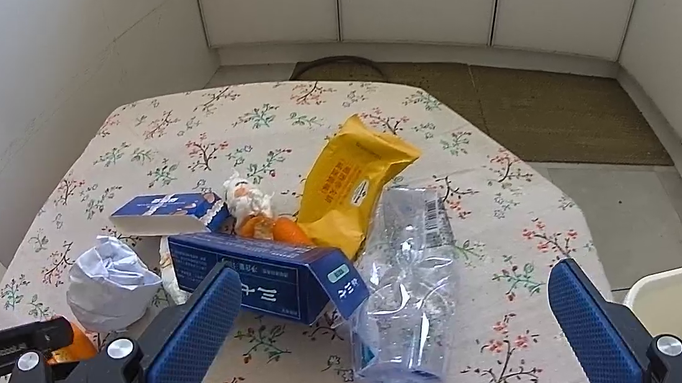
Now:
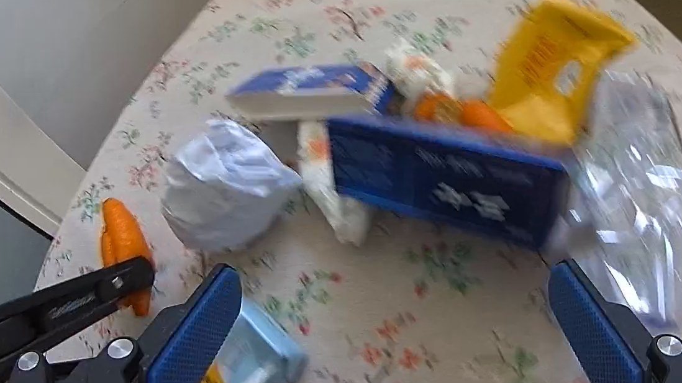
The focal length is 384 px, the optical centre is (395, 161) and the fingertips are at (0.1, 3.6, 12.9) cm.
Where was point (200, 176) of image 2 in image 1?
[91, 276]
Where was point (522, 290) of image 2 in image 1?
[321, 357]
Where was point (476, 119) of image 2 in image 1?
[281, 232]
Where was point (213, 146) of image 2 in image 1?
[99, 255]
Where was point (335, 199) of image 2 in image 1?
[182, 295]
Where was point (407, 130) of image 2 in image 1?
[223, 245]
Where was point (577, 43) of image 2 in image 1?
[369, 164]
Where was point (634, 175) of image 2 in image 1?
[405, 265]
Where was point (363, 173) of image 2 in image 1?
[195, 277]
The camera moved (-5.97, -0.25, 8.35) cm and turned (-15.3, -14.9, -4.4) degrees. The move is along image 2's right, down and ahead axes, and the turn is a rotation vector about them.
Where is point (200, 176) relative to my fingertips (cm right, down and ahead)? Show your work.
Same point in image 1: (91, 276)
Lens distortion: too large to triangulate
Estimated depth ~ 18.0 cm
Right of the camera ~ -10.0 cm
Down from the camera ~ 0.8 cm
Offset = (right, down, depth) - fingertips = (-10.0, 0.8, 18.0) - (0.1, 3.6, 12.9) = (-10.1, -2.8, 5.1) cm
Would closing now pinch that exact spot? no
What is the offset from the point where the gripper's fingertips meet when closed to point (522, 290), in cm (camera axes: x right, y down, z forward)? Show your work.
Same point in image 1: (321, 357)
Lens distortion: too large to triangulate
Estimated depth ~ 18.8 cm
Right of the camera ~ 6.7 cm
Down from the camera ~ 6.9 cm
Offset = (right, down, depth) - fingertips = (6.7, 6.9, 18.8) - (0.1, 3.6, 12.9) = (6.6, 3.3, 5.9) cm
Would closing now pinch that exact spot? no
